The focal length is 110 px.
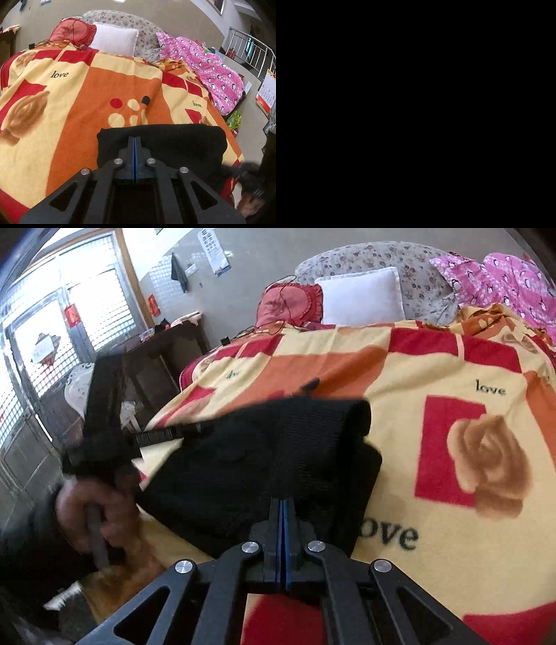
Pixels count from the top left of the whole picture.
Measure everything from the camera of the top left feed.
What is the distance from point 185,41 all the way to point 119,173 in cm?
149.8

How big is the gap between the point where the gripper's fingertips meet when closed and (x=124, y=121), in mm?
61

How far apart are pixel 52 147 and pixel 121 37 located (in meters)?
0.844

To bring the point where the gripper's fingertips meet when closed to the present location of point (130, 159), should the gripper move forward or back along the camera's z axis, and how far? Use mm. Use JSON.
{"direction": "back", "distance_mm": 45}

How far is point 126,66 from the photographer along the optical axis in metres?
0.306

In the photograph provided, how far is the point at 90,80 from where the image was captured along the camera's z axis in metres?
0.236

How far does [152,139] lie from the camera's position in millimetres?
140

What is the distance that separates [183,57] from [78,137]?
4.121 feet

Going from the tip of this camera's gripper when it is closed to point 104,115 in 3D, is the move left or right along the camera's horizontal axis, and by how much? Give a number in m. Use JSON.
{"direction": "left", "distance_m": 0.049}

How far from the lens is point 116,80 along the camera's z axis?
0.266 m

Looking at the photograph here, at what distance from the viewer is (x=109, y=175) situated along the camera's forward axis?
62 mm

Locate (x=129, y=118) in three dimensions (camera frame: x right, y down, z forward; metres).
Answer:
(-0.006, 0.011, 0.197)

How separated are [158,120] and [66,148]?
18.0cm

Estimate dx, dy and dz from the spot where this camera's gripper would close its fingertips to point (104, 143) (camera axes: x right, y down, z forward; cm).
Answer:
(-3.6, 0.5, 0.2)

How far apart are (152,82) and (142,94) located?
69 mm

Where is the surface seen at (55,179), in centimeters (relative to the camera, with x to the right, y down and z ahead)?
(-9.0, 7.8, 8.1)

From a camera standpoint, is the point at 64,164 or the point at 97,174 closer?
the point at 97,174

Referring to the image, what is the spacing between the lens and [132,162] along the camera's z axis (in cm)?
8.1

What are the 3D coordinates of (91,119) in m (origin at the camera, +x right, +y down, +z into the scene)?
(-0.067, 0.011, 0.166)

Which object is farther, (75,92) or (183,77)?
(183,77)

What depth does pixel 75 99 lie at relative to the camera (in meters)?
0.186

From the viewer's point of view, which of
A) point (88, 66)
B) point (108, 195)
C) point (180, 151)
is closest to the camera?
point (108, 195)

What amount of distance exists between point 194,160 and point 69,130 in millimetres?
193

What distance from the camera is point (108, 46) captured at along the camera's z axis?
2.151 feet

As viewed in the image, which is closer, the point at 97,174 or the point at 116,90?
the point at 97,174

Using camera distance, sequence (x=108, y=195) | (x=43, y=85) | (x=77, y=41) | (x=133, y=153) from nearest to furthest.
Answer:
(x=108, y=195) → (x=133, y=153) → (x=43, y=85) → (x=77, y=41)

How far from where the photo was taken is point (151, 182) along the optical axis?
0.065 m
